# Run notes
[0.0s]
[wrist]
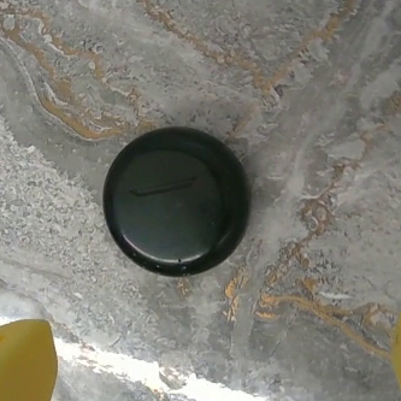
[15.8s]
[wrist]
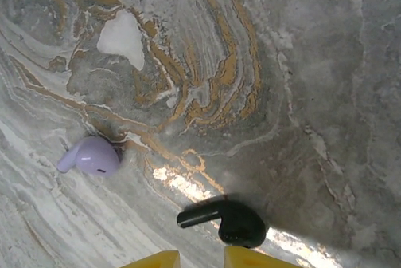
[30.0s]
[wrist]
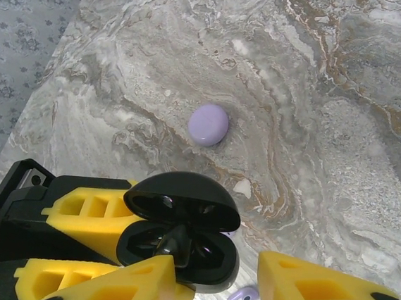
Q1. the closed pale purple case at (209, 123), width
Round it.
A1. 5 centimetres

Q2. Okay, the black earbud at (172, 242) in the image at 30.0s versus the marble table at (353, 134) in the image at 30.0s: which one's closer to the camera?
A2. The black earbud

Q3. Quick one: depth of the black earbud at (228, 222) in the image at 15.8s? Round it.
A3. 11 centimetres

